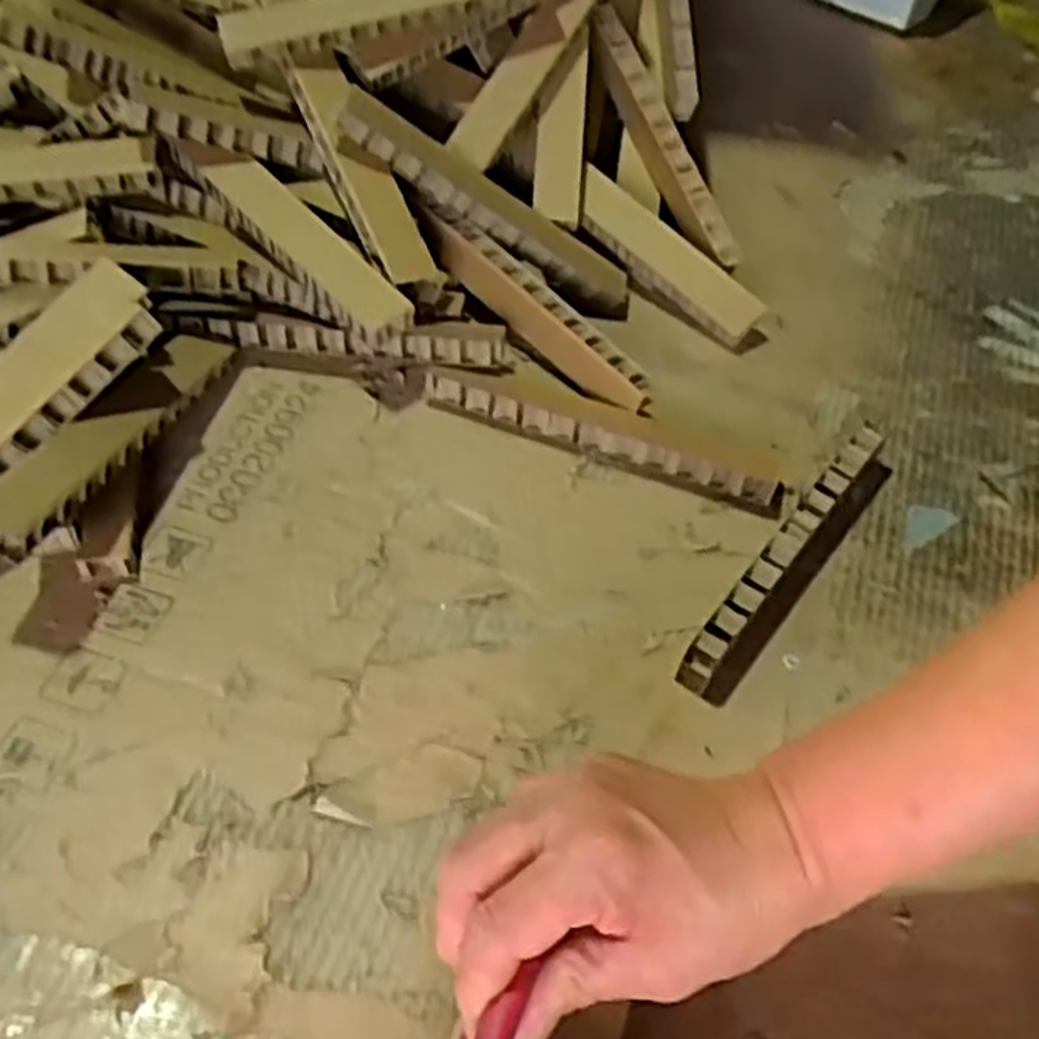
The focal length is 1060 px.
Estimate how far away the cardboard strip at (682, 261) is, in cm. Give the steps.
Edge pixels: (584, 188), (756, 325)
Actual size ≈ 13.7 cm
Size in pixels = √((756 − 584)² + (325 − 188)²) = 220 px
Distance = focal length × actual size ÷ size in pixels = 1060 × 13.7 ÷ 220 = 66.0 cm
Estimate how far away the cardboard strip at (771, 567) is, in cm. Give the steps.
Edge pixels: (881, 436), (693, 694)
Actual size ≈ 16.2 cm
Size in pixels = √((881 − 693)² + (694 − 436)²) = 319 px
Distance = focal length × actual size ÷ size in pixels = 1060 × 16.2 ÷ 319 = 53.8 cm
